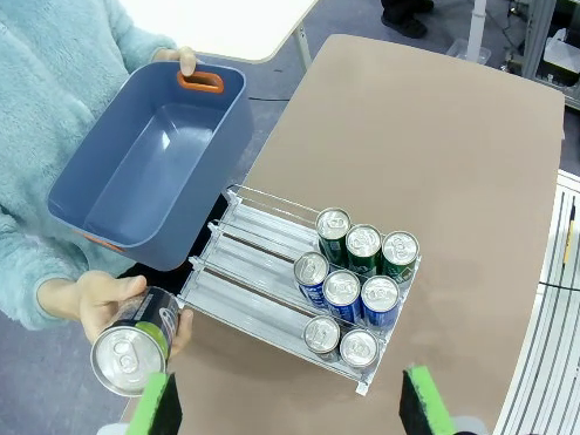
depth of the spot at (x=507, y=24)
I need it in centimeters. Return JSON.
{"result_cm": 215.0}
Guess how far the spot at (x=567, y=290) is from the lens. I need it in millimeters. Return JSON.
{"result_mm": 746}
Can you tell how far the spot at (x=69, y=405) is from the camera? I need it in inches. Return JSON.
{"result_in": 62.6}
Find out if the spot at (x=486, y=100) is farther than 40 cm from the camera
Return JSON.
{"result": true}
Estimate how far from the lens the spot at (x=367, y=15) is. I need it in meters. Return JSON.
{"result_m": 2.395}
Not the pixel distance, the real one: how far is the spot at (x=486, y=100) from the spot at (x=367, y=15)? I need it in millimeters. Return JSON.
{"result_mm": 1853}
